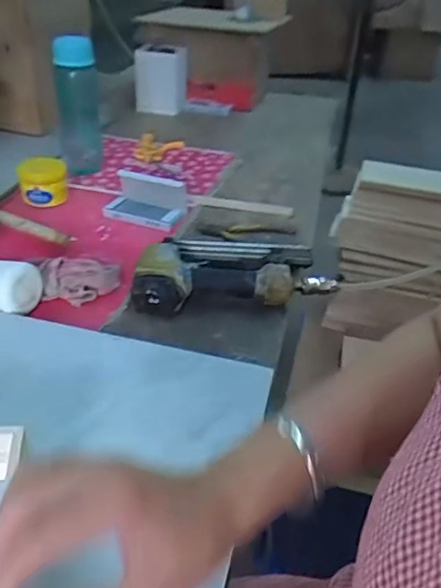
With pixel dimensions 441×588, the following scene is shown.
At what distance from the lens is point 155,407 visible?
52.0cm

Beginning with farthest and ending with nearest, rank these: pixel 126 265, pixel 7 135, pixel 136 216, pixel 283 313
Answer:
pixel 7 135 → pixel 136 216 → pixel 126 265 → pixel 283 313

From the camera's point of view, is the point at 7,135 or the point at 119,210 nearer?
the point at 119,210

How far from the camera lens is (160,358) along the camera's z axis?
1.851ft

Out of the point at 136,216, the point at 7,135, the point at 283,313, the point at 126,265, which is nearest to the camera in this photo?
the point at 283,313

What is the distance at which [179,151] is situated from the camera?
1.095 m

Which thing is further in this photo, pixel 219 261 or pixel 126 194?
pixel 126 194

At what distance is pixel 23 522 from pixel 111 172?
2.844 ft

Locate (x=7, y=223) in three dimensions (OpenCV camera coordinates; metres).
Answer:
(-0.327, -0.108, 0.803)

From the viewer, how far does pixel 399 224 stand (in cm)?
92.4

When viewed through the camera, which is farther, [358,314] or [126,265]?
[358,314]

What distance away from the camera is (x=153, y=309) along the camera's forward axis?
0.629 metres

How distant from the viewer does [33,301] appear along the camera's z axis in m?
0.634

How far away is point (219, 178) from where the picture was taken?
101.5 centimetres

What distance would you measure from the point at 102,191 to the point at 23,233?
0.198m

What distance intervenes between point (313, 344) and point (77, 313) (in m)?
0.573

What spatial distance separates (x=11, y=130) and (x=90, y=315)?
721 mm

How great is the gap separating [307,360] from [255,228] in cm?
36.7

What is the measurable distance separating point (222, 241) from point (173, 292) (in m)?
0.180

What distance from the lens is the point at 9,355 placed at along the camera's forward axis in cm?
54.4

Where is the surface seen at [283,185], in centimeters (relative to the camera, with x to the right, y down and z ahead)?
(12.2, -21.3, 102.5)

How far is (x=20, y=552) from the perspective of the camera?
250 millimetres

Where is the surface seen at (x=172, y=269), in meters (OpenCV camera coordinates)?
(-0.058, -0.030, 0.624)
